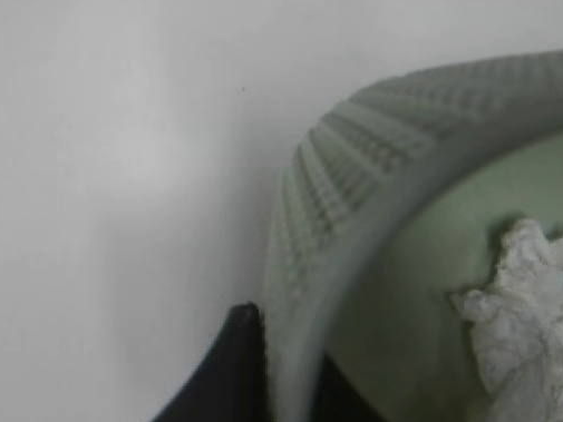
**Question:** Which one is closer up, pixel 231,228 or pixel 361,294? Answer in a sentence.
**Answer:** It looks like pixel 361,294 is nearer.

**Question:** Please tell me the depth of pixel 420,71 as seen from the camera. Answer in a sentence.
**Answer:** That's 19.8 centimeters.

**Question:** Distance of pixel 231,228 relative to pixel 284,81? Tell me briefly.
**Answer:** Around 5.7 centimeters, point to point.

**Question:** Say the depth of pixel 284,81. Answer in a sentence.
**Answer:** It's 19.4 centimeters away.

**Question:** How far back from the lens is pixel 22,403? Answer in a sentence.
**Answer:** Pixel 22,403 sits about 20.6 centimeters away.

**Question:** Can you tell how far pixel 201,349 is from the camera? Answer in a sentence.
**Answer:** The depth is 21.0 centimeters.

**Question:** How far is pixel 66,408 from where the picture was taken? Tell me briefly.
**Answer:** 20.8 centimeters.

